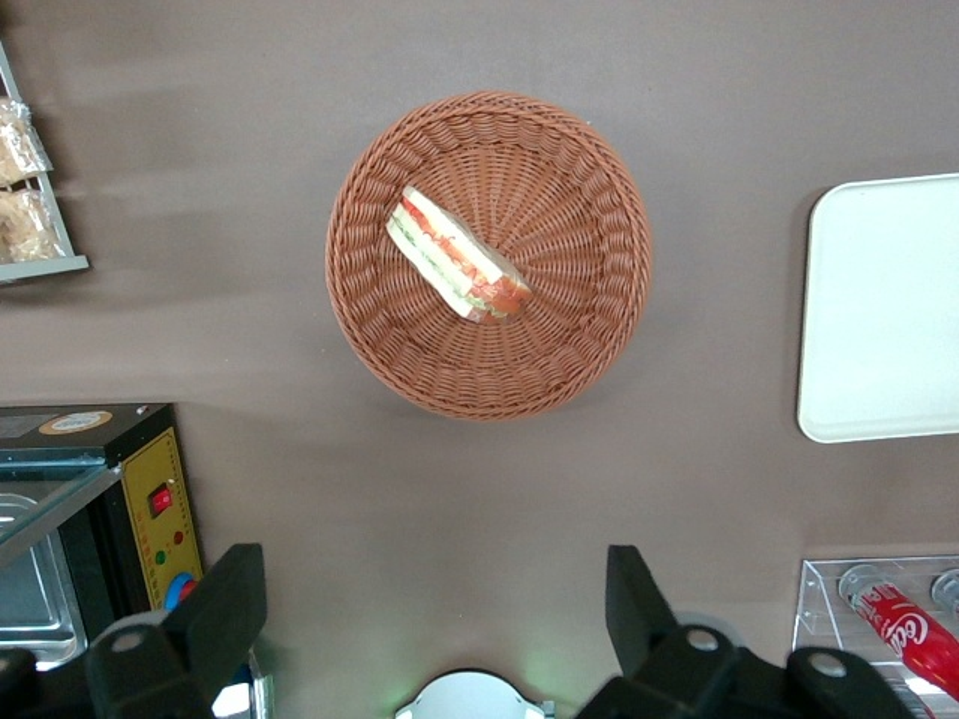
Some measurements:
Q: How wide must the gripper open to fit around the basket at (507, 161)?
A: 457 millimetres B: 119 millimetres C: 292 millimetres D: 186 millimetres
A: C
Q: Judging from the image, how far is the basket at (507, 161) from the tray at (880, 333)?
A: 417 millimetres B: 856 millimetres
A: A
